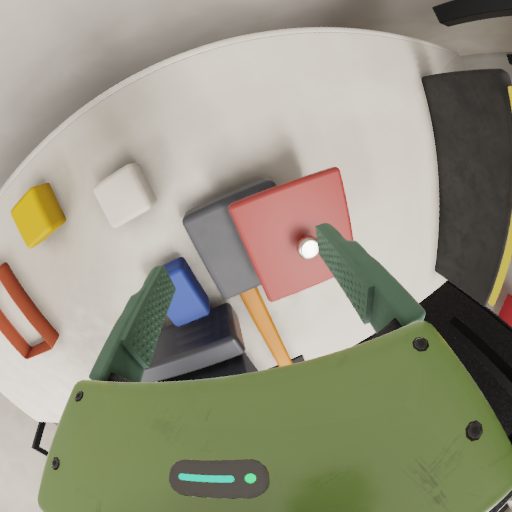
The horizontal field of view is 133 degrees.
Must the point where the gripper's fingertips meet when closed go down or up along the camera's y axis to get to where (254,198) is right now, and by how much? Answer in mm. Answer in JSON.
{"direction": "up", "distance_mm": 65}

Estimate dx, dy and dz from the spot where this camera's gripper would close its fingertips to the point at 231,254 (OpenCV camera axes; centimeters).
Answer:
(-2.5, -0.4, 16.7)

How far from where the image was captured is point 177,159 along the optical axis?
0.282m

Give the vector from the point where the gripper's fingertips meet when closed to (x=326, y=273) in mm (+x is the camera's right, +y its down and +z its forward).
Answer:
(108, 22, 148)

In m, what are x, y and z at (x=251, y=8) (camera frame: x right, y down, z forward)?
(-0.018, -0.997, 0.480)

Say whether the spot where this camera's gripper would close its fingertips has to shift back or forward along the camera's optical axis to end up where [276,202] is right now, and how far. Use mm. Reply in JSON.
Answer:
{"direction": "forward", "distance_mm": 95}

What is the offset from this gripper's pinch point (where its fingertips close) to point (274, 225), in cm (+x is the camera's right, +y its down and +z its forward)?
(3.2, -3.8, 10.7)

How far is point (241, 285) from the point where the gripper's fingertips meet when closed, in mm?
197

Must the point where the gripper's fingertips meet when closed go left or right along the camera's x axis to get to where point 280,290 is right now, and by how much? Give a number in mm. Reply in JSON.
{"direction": "right", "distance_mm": 43}

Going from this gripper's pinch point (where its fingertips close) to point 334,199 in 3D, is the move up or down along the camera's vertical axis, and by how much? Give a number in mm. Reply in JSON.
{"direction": "up", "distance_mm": 70}

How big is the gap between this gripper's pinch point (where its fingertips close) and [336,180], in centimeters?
16.6

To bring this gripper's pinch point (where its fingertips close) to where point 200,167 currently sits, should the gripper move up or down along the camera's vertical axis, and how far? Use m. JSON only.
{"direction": "up", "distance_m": 0.130}

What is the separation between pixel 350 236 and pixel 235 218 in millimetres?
151

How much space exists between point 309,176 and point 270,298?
0.168 meters

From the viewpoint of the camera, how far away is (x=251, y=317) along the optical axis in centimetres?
41.7

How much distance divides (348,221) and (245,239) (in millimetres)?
133

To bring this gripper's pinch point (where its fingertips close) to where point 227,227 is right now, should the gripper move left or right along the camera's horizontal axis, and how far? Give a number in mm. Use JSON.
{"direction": "left", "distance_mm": 28}

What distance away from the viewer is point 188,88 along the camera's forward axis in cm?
24.0

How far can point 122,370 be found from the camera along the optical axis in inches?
3.00

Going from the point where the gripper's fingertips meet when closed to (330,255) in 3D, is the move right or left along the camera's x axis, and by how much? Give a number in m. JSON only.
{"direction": "right", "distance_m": 0.052}
